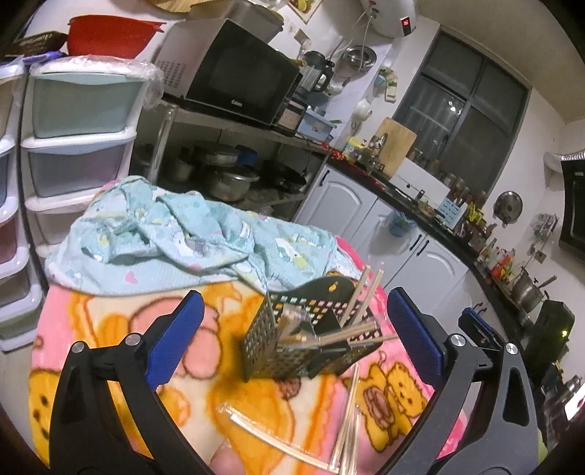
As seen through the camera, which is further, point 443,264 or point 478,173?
point 478,173

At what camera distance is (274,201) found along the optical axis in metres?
1.237

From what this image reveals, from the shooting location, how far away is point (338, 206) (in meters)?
1.532

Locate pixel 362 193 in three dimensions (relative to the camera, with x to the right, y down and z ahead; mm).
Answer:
(465, -257, 1429)

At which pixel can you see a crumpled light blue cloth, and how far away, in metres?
(176, 234), 0.389 metres

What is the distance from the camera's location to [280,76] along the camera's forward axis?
0.655 m

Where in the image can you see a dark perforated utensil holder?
(293, 336)

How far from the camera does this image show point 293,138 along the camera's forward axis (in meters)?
1.034

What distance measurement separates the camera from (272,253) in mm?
488

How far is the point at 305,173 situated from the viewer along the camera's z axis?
1.572 m

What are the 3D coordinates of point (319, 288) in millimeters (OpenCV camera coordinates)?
(36, 73, 287)

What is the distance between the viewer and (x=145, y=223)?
1.107ft

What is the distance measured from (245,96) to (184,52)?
0.848 feet

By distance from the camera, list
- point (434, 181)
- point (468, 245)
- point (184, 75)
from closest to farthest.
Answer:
point (184, 75)
point (468, 245)
point (434, 181)

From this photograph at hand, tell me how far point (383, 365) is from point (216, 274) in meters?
0.387

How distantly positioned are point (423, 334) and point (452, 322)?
4.594ft

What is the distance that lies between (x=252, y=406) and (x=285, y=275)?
0.268m

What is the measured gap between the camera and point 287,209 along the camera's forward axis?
1666mm

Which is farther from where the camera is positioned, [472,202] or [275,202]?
[472,202]

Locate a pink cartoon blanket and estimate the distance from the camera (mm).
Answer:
[110,329], 208 mm
